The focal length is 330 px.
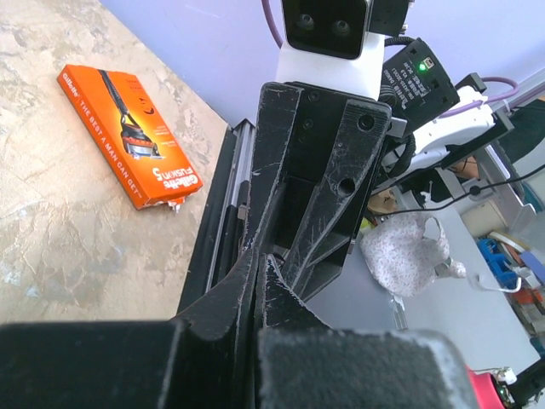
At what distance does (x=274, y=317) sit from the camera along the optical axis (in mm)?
80

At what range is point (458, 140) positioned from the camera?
16.65 inches

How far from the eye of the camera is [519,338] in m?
2.035

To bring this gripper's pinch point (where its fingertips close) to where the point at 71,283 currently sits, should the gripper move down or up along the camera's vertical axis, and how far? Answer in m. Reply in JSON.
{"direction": "down", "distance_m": 0.038}

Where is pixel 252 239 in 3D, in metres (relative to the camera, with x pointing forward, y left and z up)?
(0.157, 0.012, -0.015)

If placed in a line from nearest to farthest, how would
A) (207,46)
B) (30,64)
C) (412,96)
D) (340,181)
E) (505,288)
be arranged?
(340,181)
(412,96)
(30,64)
(207,46)
(505,288)

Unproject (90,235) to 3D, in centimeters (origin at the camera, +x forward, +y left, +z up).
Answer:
(30.6, 17.4, -2.6)

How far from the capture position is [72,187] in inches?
12.46

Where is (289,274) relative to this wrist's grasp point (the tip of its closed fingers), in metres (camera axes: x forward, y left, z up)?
(0.004, -0.013, -0.007)

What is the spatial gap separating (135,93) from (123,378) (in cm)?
46.1

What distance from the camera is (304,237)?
0.158 m

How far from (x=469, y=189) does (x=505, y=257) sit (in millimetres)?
2011

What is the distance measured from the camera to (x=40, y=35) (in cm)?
38.0

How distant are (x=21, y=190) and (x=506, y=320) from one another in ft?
8.573

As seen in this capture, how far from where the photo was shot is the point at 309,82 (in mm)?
184

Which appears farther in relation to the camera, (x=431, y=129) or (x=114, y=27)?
(x=114, y=27)

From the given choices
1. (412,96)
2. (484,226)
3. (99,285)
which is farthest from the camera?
(484,226)

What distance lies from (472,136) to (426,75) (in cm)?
26.9

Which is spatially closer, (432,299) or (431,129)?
(431,129)

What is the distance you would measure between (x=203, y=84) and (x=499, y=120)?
0.495 meters

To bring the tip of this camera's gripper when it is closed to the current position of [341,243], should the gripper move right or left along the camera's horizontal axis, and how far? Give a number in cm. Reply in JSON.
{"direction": "right", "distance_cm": 4.4}

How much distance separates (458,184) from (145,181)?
2.314 ft

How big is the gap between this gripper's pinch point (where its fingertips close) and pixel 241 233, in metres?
0.337

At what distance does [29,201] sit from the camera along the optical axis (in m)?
0.278

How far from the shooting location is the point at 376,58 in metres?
0.175

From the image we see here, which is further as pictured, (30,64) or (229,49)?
(229,49)

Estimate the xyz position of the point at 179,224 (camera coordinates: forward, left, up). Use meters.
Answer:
(0.404, 0.120, -0.021)
